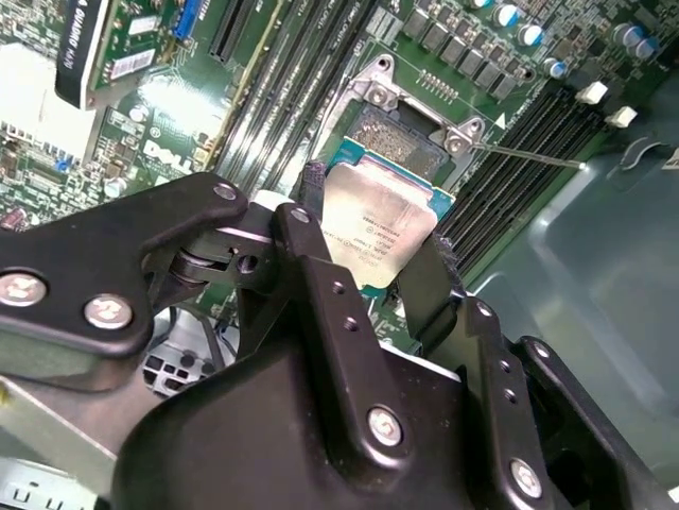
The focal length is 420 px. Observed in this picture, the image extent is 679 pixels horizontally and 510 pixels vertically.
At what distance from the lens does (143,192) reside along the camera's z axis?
89 millimetres

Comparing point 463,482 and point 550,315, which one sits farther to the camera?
point 550,315

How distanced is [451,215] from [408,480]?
0.187m

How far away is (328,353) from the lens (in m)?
0.070

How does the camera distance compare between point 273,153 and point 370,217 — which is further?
point 273,153

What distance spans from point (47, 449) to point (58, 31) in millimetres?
204

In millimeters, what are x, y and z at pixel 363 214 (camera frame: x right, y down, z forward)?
(9, -13, 144)

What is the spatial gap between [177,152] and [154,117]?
2.0 cm

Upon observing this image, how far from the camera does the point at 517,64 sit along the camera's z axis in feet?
0.641

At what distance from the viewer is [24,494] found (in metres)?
0.249

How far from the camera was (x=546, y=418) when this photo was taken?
10.1cm

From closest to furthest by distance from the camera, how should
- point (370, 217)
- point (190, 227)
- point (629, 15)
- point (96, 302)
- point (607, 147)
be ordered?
point (96, 302)
point (190, 227)
point (370, 217)
point (629, 15)
point (607, 147)

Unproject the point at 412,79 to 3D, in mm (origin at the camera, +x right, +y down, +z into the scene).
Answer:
(35, -83, 200)

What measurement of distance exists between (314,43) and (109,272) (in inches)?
6.32

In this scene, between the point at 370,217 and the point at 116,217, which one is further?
the point at 370,217

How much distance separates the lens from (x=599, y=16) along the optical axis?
18.5 cm

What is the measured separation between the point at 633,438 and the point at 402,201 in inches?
4.45

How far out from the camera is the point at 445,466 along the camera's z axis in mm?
69

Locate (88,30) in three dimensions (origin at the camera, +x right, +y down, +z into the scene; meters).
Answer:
(-0.077, -0.069, 0.128)

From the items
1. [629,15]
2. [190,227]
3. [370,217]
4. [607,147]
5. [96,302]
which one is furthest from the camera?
[607,147]

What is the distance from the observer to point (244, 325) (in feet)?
0.342

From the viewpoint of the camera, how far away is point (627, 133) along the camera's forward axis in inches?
8.11

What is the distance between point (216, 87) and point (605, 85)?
183mm
